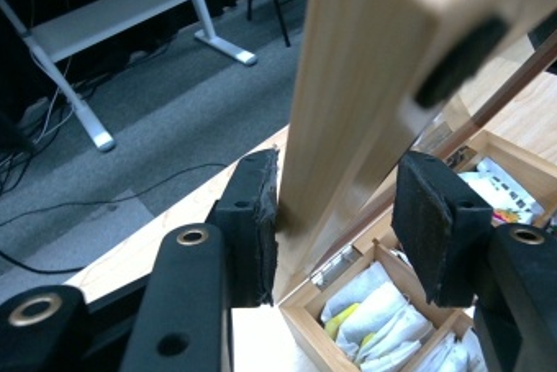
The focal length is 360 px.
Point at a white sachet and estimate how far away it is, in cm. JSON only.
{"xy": [385, 300], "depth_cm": 24.8}
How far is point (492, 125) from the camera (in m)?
0.415
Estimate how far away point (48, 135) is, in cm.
159.3
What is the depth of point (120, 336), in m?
0.063
